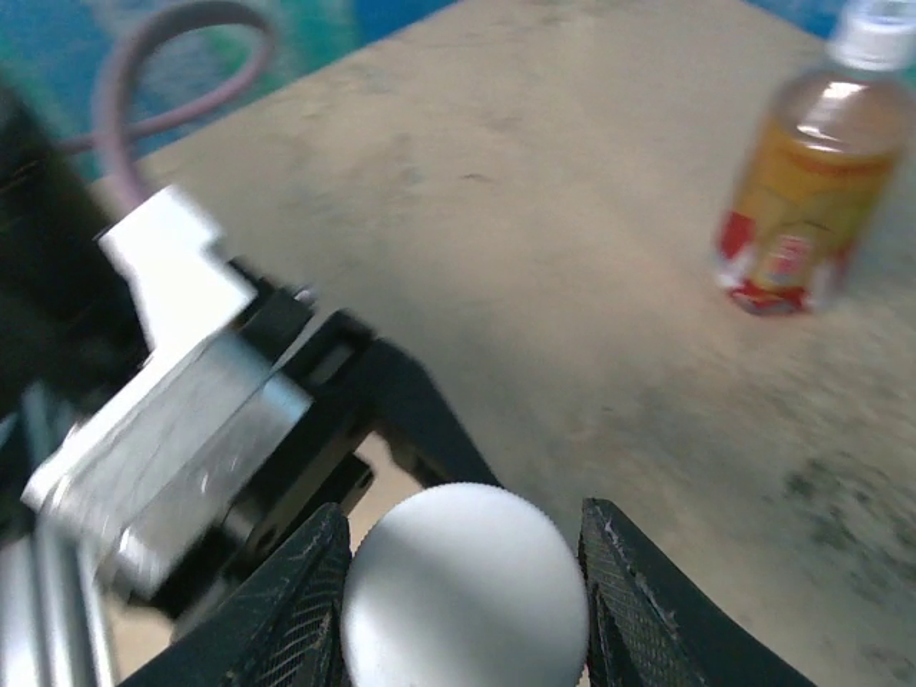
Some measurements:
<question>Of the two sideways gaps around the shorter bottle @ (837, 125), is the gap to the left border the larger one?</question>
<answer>yes</answer>
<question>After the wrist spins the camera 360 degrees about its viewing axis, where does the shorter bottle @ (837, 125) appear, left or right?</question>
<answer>right</answer>
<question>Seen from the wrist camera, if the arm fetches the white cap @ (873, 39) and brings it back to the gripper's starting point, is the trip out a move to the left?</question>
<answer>no</answer>
